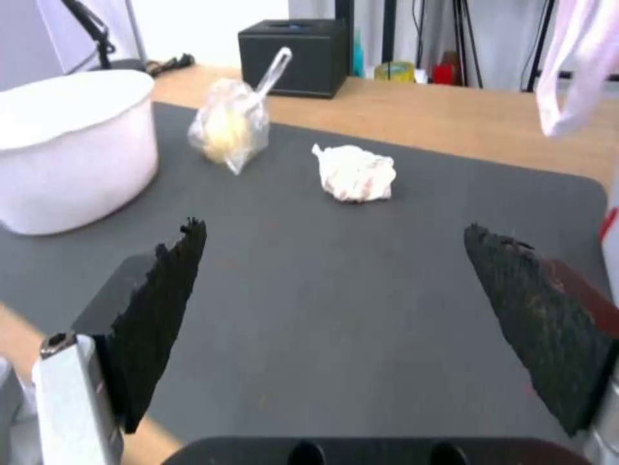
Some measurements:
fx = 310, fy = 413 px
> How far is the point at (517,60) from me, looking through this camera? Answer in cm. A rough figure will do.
265 cm
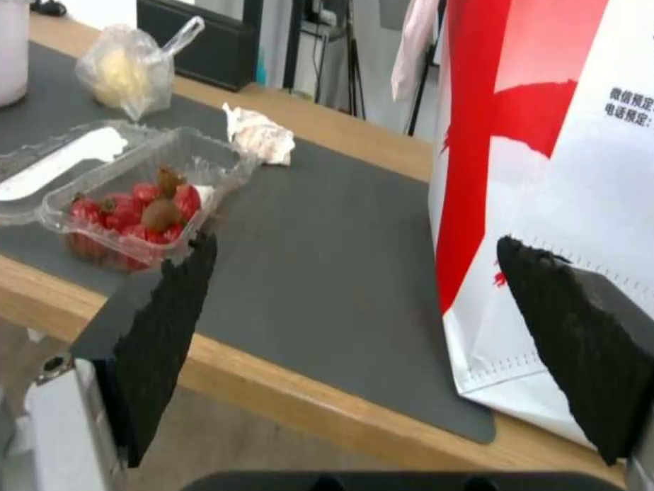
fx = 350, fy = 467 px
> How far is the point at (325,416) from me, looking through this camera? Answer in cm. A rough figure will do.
23 cm
